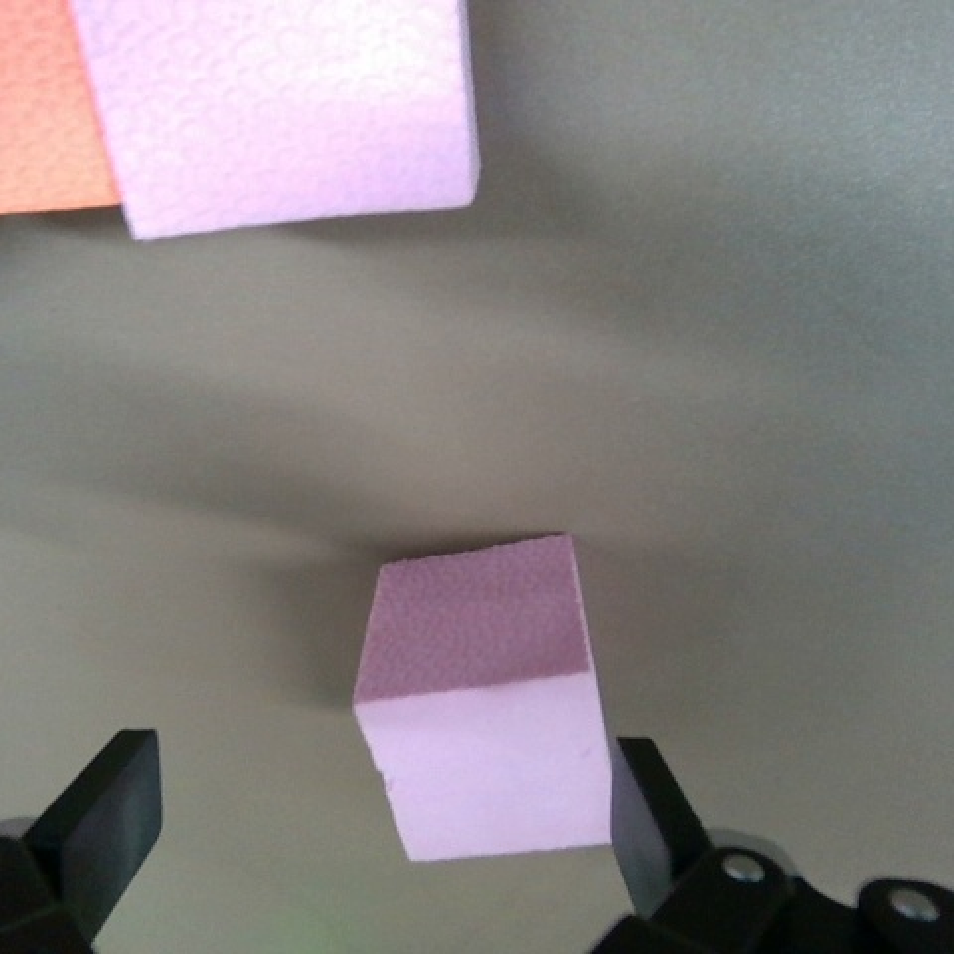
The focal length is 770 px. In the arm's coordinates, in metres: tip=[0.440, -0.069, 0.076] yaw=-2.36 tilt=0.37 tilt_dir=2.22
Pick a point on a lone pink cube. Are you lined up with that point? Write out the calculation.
Lone pink cube: at (485, 722)
Spot straight below the gripper: (400, 677)
Gap right in the picture ≈ 0.022 m
Gap up in the picture ≈ -0.008 m
Picture right, in the arm's axes = (cos(yaw), sin(yaw)) = (cos(-2.36), sin(-2.36)) = (-0.710, -0.704)
Picture up, in the arm's axes = (-sin(yaw), cos(yaw)) = (0.704, -0.710)
Move = gap right × picture right + gap up × picture up = 0.022 × (-0.710, -0.704) + (-0.008) × (0.704, -0.710) = (-0.021, -0.010) m
New position = tip + move = (0.440, -0.069) + (-0.021, -0.010) = (0.419, -0.079) m
Distance to move = √((-0.021)² + (-0.010)²) = 0.023 m
Lined up (within 0.02 m)? 0.023 ≥ 0.02, so no
